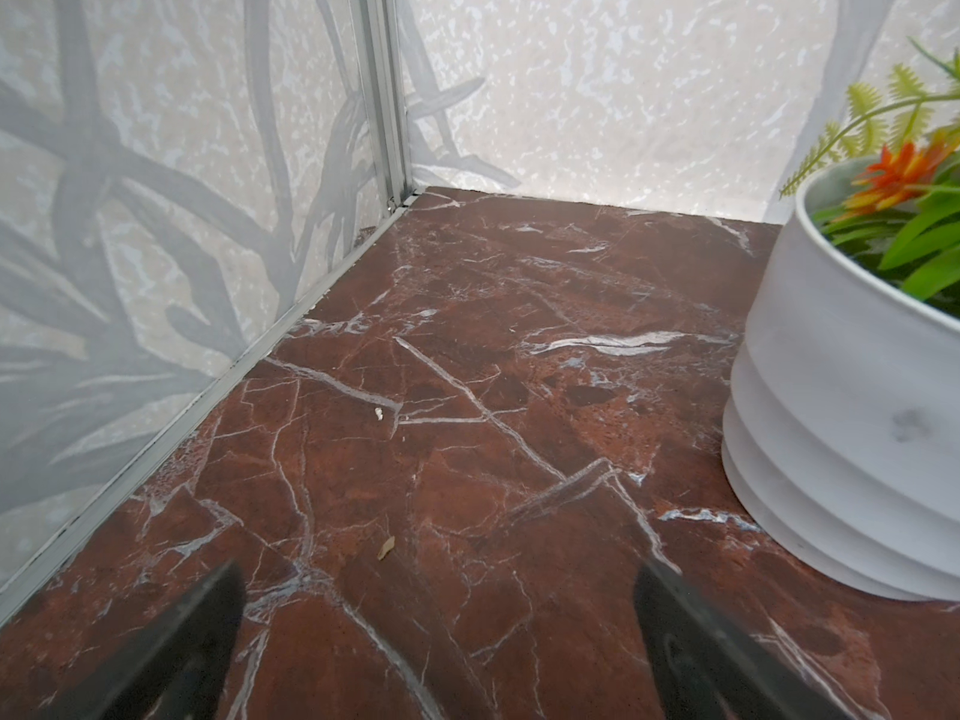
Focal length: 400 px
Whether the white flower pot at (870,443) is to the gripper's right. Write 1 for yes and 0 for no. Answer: 1
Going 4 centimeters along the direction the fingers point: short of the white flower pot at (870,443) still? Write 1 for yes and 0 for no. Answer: 0
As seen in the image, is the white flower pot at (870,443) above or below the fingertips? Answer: above
